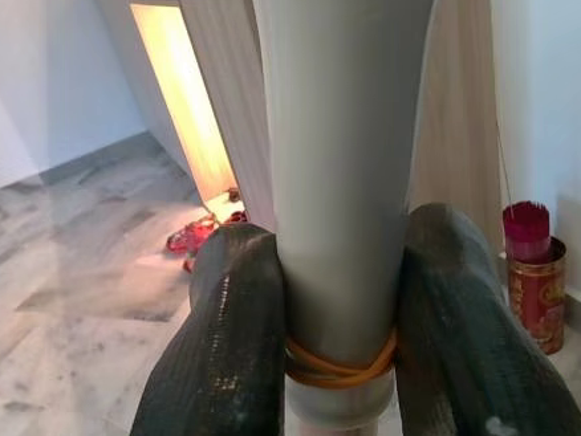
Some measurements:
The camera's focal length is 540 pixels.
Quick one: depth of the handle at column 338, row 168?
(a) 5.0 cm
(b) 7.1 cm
(b)
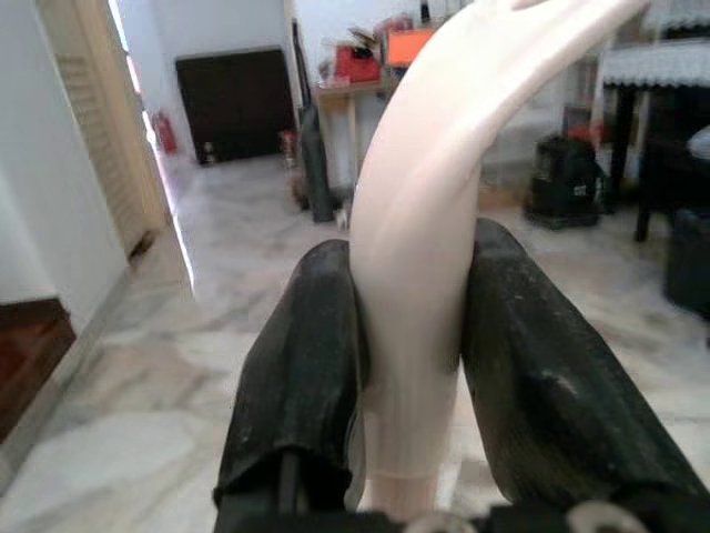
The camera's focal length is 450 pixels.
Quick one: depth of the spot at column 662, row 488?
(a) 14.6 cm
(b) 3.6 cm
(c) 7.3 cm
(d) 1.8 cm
(c)
